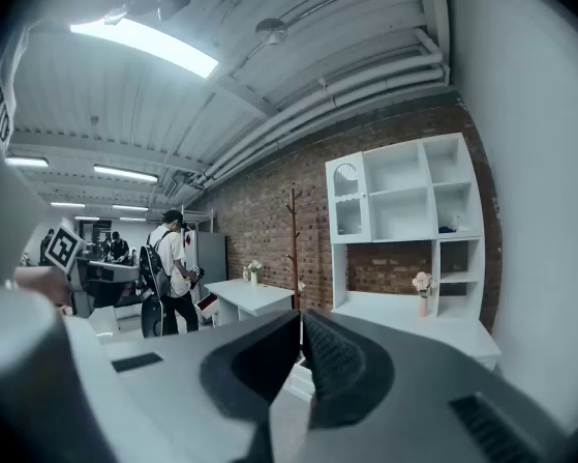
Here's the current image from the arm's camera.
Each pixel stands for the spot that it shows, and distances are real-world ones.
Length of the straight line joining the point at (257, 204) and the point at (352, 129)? approx. 1.53 metres
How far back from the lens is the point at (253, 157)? approx. 2.11 metres
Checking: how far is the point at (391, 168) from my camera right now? approx. 1.06 metres
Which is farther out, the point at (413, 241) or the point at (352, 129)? the point at (352, 129)
